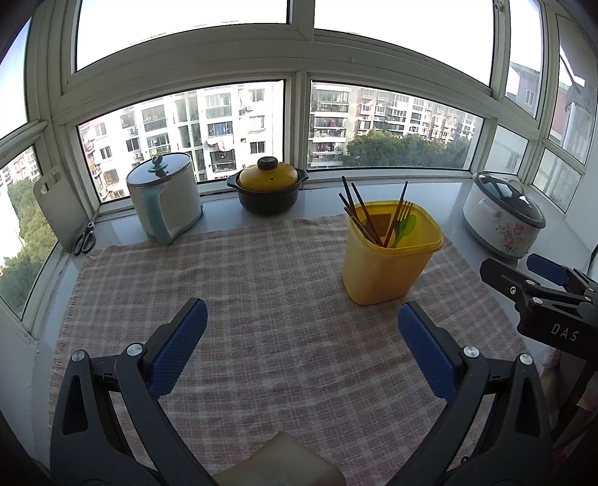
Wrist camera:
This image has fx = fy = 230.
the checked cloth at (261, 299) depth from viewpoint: 14.4 inches
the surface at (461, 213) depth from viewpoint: 23.8 inches
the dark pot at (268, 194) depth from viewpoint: 18.7 inches
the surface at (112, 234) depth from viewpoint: 18.2 inches
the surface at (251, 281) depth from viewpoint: 15.4 inches
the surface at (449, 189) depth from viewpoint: 28.9 inches
